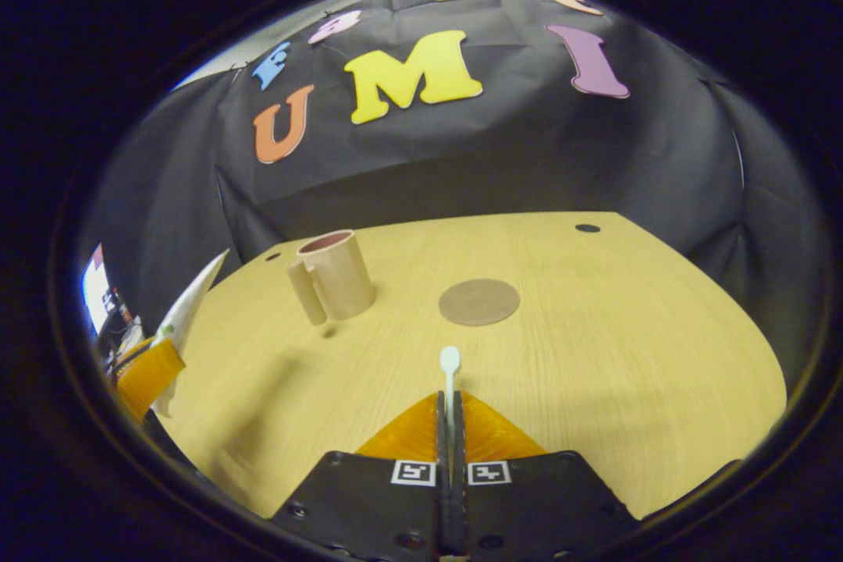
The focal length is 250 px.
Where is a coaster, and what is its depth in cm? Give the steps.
Location: (480, 300)
Opposite edges: (439, 302), (519, 302)
Size in pixels = 519 - 439 = 80 px
Physical size ≈ 9.4 cm
Distance = focal length · physical size / size in pixels = 250 · 9.4 / 80 = 29.4 cm
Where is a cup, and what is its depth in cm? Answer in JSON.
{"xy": [332, 274], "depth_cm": 26.1}
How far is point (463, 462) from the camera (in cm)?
7.6
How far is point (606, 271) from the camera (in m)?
0.305
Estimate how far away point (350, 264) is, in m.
0.274
